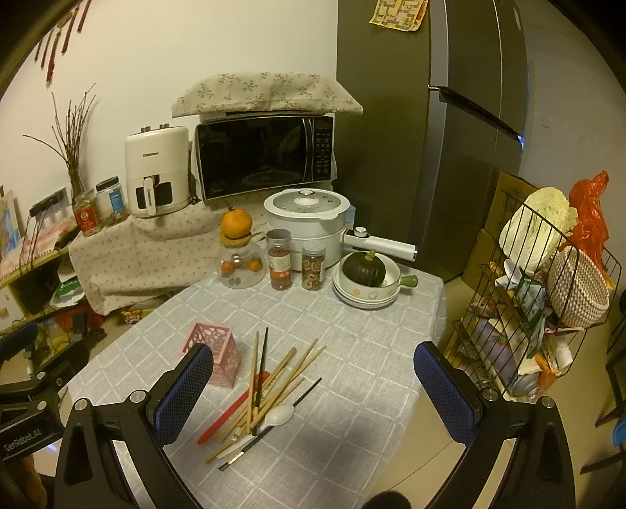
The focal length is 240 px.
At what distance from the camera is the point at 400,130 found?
67.6 centimetres

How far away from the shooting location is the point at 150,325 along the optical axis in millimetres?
488

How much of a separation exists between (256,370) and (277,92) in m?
0.736

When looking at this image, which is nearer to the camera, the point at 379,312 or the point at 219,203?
the point at 379,312

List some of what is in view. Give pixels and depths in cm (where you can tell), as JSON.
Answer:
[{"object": "wire rack", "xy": [538, 298]}, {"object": "spoon", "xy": [279, 415], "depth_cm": 35.3}]

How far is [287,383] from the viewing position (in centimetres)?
40.7

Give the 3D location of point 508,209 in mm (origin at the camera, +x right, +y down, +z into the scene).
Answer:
(813, -276, 741)

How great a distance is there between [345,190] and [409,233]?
0.420m

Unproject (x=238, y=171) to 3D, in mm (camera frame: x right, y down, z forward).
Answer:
(-235, -319, 669)

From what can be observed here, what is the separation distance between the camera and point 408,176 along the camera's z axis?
720mm

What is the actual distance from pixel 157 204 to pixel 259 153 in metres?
0.363

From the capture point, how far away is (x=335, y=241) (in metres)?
0.644

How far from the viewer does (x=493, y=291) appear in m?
0.443

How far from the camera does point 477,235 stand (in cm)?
95.6

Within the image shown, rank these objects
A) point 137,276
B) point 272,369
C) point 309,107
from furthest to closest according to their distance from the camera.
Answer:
point 137,276
point 309,107
point 272,369

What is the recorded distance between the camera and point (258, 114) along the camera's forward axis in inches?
23.30

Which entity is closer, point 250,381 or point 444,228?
point 250,381

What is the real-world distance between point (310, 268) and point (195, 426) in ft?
1.425
